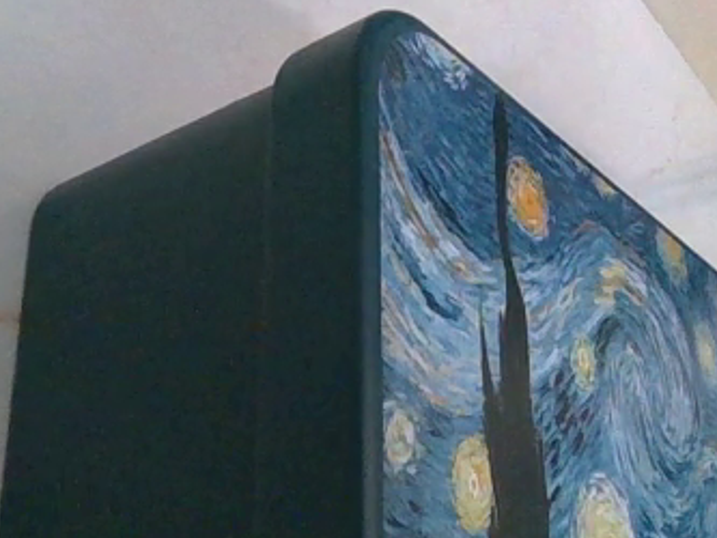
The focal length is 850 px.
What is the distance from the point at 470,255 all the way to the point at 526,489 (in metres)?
0.03

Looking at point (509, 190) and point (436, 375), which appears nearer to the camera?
point (436, 375)

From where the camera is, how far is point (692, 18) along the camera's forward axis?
1.913 feet

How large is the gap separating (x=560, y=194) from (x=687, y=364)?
58mm

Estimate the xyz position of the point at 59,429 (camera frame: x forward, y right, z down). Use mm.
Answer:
(124, -45, 24)

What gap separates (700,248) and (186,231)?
0.45 metres

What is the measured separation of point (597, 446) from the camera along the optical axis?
13.0cm

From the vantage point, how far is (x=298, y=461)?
0.09m

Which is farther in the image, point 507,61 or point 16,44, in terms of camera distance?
point 507,61

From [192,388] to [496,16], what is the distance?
0.26 metres

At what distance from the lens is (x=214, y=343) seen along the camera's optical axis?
0.348 ft

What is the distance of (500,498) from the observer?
104 millimetres

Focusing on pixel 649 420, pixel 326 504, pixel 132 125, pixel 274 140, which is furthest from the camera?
pixel 132 125

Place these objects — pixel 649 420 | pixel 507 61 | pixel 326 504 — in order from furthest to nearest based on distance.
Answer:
pixel 507 61
pixel 649 420
pixel 326 504

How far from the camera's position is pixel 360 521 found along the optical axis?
83 millimetres

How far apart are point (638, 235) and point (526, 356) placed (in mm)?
59

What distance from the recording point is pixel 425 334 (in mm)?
98

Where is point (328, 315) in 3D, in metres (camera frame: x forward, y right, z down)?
(0.093, -0.003, 0.005)

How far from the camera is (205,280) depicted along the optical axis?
11.1cm

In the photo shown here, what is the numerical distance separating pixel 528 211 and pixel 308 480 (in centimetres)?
5.8

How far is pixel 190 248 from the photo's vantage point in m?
0.12

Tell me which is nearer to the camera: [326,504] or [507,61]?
[326,504]

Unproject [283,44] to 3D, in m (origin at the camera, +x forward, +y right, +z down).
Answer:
(0.218, -0.020, -0.057)
